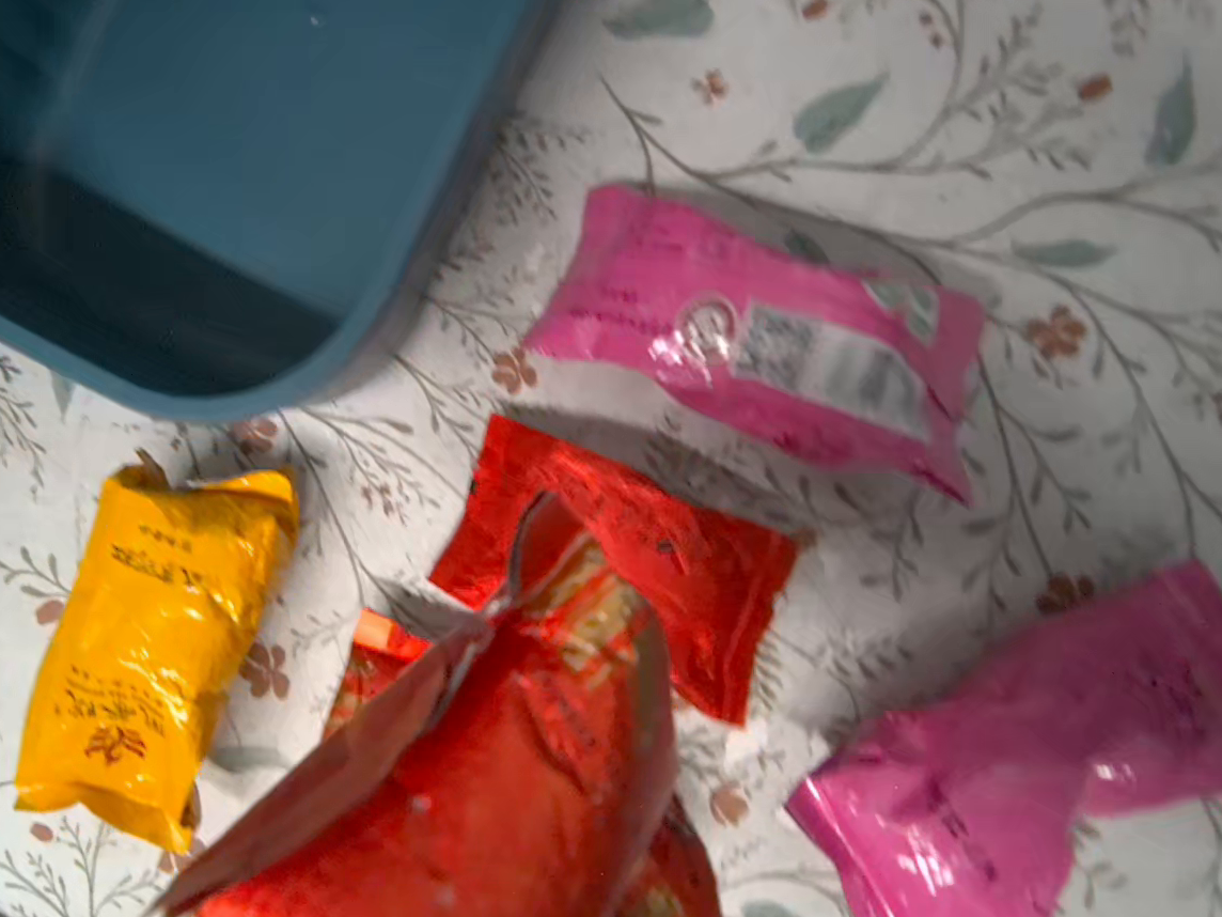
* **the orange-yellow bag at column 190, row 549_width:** 50 mm
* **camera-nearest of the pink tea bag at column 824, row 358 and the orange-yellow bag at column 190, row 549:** the pink tea bag
